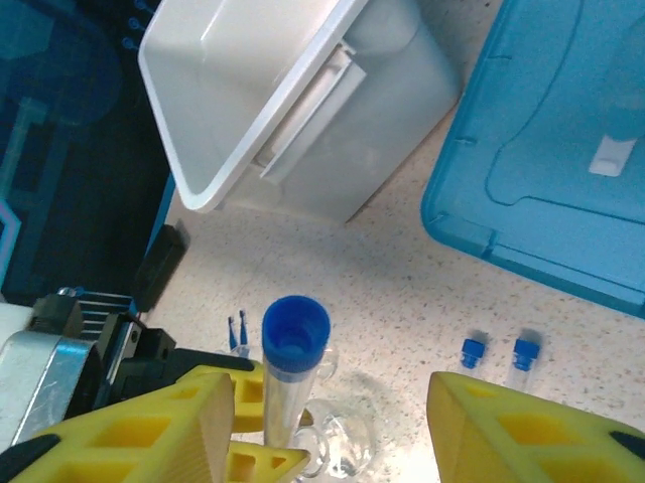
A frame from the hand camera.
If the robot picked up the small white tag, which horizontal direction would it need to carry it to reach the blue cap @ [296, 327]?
Left

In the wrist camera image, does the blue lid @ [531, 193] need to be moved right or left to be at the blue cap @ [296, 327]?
Left

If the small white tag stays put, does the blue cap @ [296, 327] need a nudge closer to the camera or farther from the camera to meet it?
Farther

